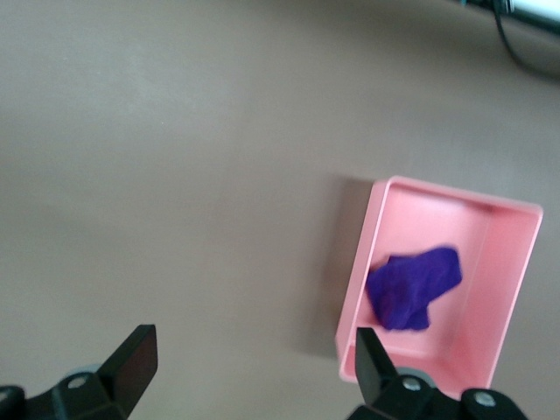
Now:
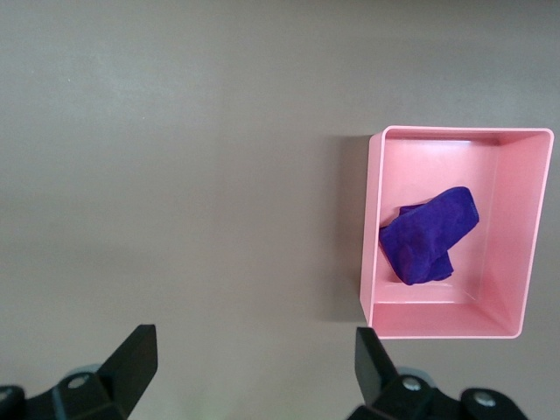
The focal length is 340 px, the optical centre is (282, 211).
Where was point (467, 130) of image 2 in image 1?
[465, 194]
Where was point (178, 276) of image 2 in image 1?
[162, 281]
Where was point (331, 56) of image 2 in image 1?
[351, 101]
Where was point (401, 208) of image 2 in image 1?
[391, 256]
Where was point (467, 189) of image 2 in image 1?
[455, 249]
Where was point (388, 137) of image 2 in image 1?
[391, 187]
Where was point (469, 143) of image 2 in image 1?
[464, 206]
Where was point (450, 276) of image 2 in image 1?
[427, 328]
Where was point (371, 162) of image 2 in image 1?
[371, 206]
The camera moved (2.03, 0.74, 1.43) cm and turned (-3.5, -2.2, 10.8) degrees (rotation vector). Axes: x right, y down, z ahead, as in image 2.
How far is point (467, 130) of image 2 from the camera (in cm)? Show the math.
Match in image 1: (465, 194)
Lens distortion: small
With the camera's turn undone = (465, 194) rotated by (3.5, 2.2, -10.8) degrees = (475, 136)
Disparity in x = 475 - 467 = 8 px, too small to triangulate
Depth by eye ≈ 49.3 cm
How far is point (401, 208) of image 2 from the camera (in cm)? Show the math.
Match in image 1: (391, 256)
Lens distortion: small
With the camera's turn undone = (391, 256) rotated by (3.5, 2.2, -10.8) degrees = (410, 213)
Disparity in x = 410 - 401 = 9 px, too small to triangulate
Depth by eye ≈ 58.6 cm
